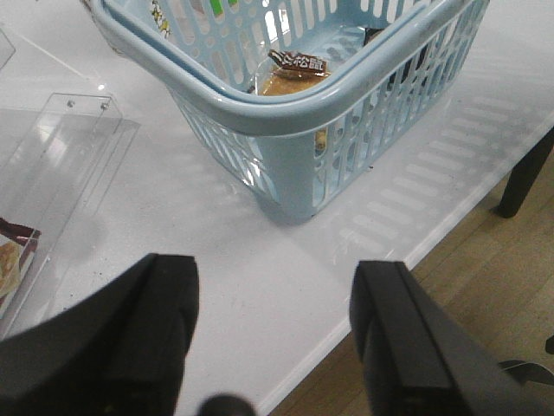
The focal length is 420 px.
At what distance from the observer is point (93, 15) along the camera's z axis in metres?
0.304

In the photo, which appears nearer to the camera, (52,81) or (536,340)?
(52,81)

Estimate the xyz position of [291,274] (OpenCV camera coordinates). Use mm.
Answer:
(12, 75, 371)

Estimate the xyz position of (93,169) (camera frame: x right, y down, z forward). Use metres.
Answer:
(-0.202, -0.021, 0.469)

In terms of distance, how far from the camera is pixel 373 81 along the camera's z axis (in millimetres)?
249

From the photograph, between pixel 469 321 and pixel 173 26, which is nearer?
pixel 173 26

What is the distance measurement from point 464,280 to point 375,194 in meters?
0.917

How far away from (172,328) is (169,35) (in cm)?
34.4

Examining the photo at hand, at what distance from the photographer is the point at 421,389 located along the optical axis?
0.071m

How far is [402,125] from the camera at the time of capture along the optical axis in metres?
0.413

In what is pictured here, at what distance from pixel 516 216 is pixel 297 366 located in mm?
1158

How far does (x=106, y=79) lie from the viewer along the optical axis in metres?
0.549

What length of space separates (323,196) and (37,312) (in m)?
0.276

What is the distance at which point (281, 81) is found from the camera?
0.425 m

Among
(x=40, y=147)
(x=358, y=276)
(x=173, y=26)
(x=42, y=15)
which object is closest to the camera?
(x=358, y=276)

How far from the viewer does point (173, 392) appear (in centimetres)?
8.8

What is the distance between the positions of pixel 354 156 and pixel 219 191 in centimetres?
14.4

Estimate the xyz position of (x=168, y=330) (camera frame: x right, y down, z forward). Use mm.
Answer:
(-22, 28, 85)

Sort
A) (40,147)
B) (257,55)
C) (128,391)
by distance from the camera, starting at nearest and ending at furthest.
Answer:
1. (128,391)
2. (257,55)
3. (40,147)

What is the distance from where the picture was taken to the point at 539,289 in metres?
1.140

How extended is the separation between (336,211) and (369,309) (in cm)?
30.5

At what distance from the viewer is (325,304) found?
0.354 metres

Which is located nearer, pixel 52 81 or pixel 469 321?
pixel 52 81
